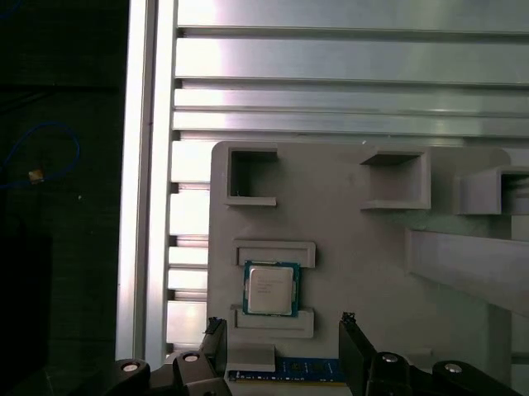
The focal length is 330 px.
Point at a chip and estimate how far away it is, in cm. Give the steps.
Pixel: (270, 282)
Endpoints: (244, 287), (298, 290)
Size in pixels = sqrt((298 - 244)**2 + (290 - 287)**2) = 54 px
Actual size ~ 3.7 cm
Depth = focal length * actual size / size in pixels = 330 * 3.7 / 54 = 22.6 cm
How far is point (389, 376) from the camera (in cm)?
9.5
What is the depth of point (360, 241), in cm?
23.5
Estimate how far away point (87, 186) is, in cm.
112.0
